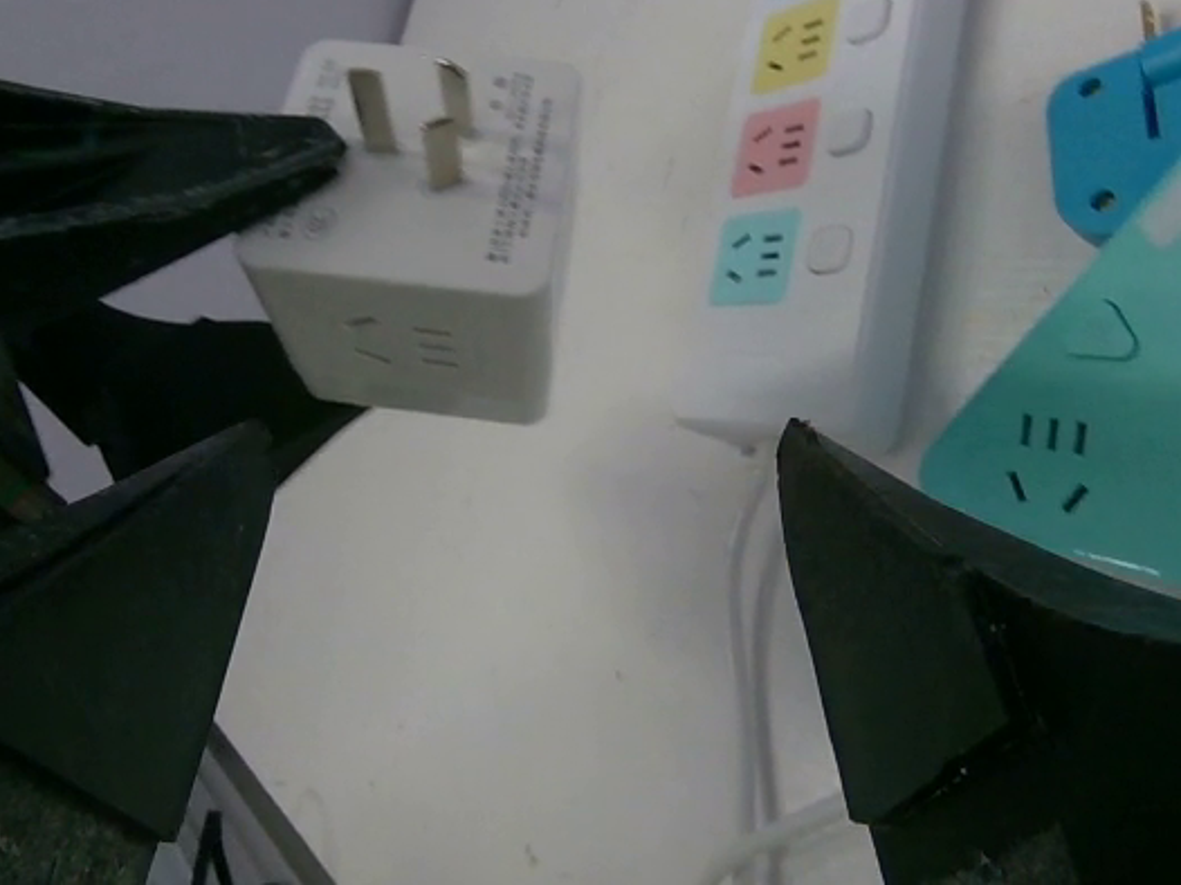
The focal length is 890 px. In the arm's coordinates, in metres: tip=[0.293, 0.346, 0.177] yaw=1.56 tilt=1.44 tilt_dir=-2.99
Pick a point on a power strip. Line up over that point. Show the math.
Power strip: pixel (807, 317)
Spot straight below the gripper: (1010, 589)
Offset right in the image ~ -0.030 m
Offset up in the image ~ 0.087 m
Image right, in the arm's axes = (cos(yaw), sin(yaw)) = (cos(1.56), sin(1.56)) = (0.011, 1.000)
Image up, in the arm's axes = (-sin(yaw), cos(yaw)) = (-1.000, 0.011)
Move = offset right * image right + offset up * image up = -0.030 * (0.011, 1.000) + 0.087 * (-1.000, 0.011) = (-0.087, -0.029) m
Goal = tip + move = (0.293, 0.346) + (-0.087, -0.029) = (0.206, 0.317) m
Distance to move = sqrt((-0.087)**2 + (-0.029)**2) = 0.092 m
Lined up to begin with (within 0.02 m)? 0.092 >= 0.02, so no
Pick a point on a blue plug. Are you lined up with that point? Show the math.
Blue plug: pixel (1125, 115)
Spot straight below the gripper: (1010, 589)
Offset right in the image ~ 0.068 m
Offset up in the image ~ 0.113 m
Image right, in the arm's axes = (cos(yaw), sin(yaw)) = (cos(1.56), sin(1.56)) = (0.011, 1.000)
Image up, in the arm's axes = (-sin(yaw), cos(yaw)) = (-1.000, 0.011)
Move = offset right * image right + offset up * image up = 0.068 * (0.011, 1.000) + 0.113 * (-1.000, 0.011) = (-0.112, 0.069) m
Goal = tip + move = (0.293, 0.346) + (-0.112, 0.069) = (0.181, 0.415) m
Distance to move = sqrt((-0.112)**2 + 0.069**2) = 0.132 m
Lined up (within 0.02 m)? 0.132 >= 0.02, so no
